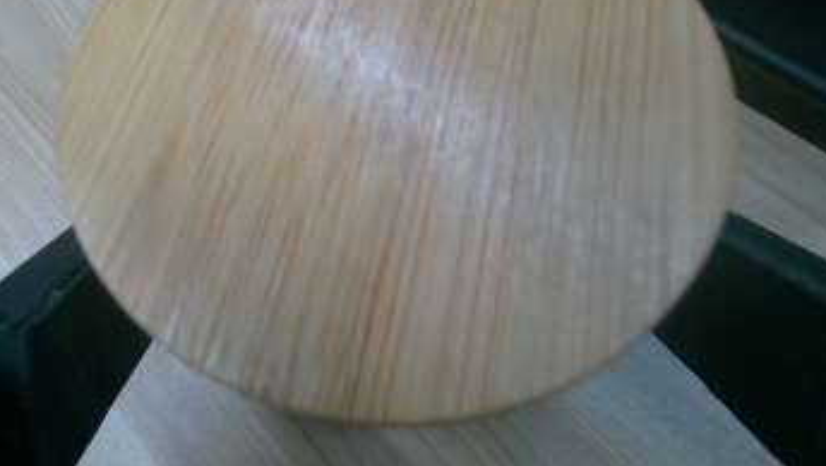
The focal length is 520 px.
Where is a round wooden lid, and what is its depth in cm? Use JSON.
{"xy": [397, 114], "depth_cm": 5.0}
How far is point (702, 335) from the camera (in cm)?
7.7
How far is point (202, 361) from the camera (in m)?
0.04
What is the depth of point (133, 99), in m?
0.05
